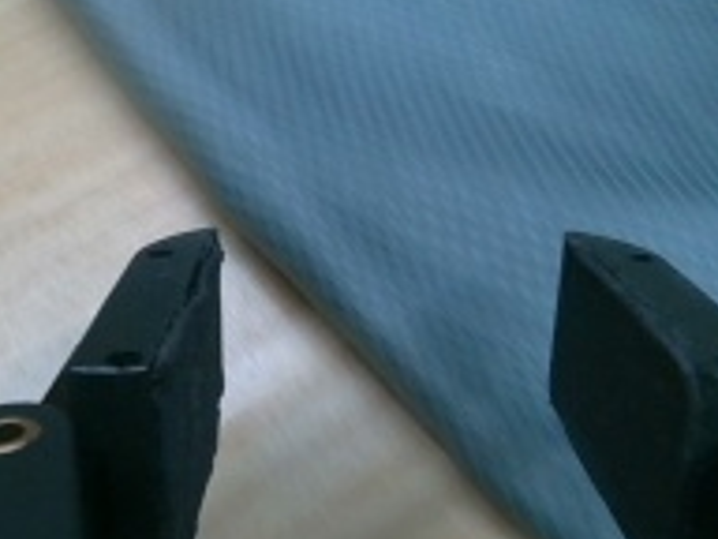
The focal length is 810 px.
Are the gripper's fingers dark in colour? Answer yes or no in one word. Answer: Yes
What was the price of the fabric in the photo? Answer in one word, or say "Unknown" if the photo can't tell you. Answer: Unknown
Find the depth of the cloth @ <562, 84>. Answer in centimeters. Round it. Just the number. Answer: 16
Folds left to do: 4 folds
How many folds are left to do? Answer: There are 4 folds left to do.
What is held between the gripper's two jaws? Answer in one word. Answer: Nothing
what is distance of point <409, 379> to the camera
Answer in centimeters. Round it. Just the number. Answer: 12
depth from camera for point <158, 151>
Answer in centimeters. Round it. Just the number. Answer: 14
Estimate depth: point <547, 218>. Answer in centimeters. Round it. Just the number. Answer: 13
